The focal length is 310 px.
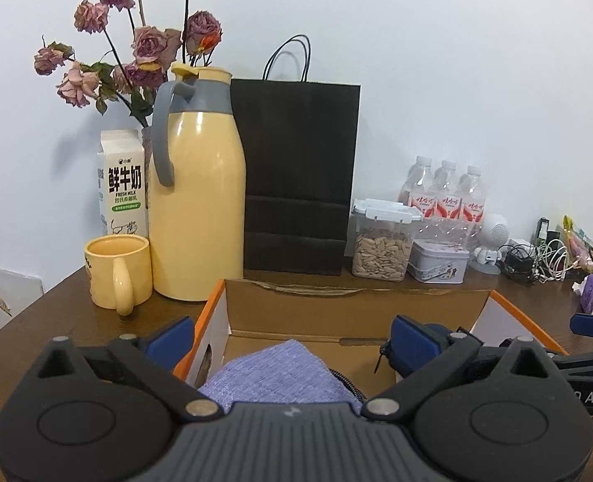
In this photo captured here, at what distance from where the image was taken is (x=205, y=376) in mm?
224

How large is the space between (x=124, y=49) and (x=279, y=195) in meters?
0.506

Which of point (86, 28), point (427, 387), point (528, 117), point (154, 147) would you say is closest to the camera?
point (427, 387)

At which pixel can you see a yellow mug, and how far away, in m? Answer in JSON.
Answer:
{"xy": [117, 271], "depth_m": 0.314}

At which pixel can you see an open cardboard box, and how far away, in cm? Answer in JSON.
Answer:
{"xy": [337, 291], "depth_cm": 32.3}

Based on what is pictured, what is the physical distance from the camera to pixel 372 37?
523 mm

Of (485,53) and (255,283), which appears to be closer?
(255,283)

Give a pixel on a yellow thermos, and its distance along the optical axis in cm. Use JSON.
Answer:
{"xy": [196, 197], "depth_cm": 36.5}

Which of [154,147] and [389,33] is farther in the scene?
[389,33]

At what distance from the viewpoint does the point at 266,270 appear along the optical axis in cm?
54.0

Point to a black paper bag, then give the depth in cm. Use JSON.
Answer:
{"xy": [300, 171], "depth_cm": 50.0}

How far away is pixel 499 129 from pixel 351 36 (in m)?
0.395

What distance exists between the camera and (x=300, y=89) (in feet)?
1.521

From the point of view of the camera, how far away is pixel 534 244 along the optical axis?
0.638 m

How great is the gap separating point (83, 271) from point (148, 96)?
318 millimetres

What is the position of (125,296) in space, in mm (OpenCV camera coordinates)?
(-194, 64, 310)

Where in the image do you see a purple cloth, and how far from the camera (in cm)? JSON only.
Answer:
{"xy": [279, 373], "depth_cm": 20.5}

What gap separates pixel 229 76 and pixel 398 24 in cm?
40.9

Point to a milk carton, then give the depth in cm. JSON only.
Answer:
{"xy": [123, 180], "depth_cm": 43.5}

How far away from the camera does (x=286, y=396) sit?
0.178 meters

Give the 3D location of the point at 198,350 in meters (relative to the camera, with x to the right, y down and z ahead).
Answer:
(-0.072, 0.081, 0.210)

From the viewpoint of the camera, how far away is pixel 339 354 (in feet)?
1.035

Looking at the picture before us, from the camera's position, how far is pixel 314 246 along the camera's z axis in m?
0.528
